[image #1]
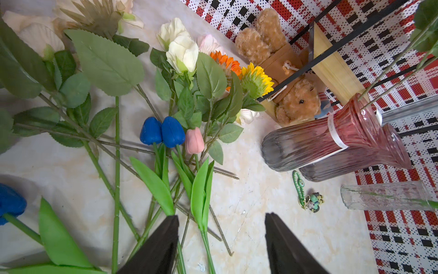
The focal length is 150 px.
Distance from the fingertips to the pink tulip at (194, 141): 18 cm.
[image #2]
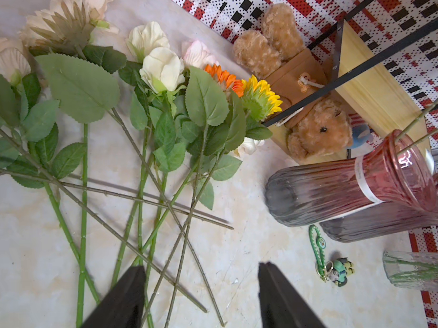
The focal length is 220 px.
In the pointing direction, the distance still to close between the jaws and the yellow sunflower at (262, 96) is 32 cm.
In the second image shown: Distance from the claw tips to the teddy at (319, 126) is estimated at 42 cm.
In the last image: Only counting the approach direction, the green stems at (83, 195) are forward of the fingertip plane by 16 cm.
